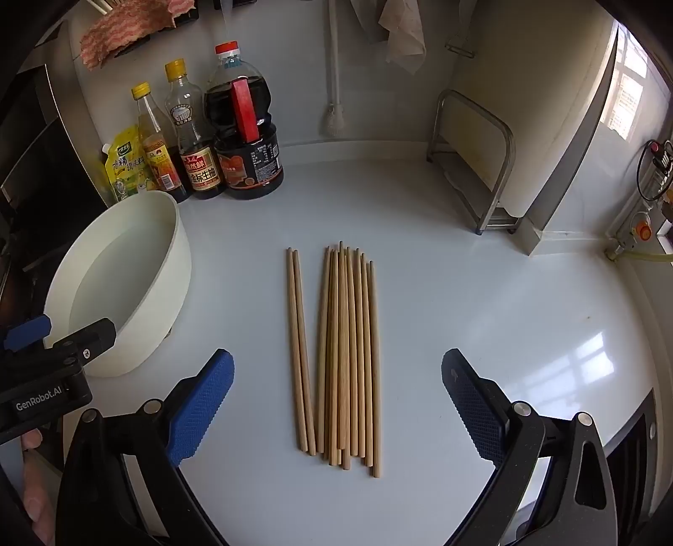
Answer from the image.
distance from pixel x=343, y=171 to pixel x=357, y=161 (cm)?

4.4 cm

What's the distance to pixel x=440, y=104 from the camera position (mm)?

340 mm

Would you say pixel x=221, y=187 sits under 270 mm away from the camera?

no

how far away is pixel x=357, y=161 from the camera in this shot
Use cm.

44.0 cm

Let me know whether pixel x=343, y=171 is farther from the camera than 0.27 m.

yes

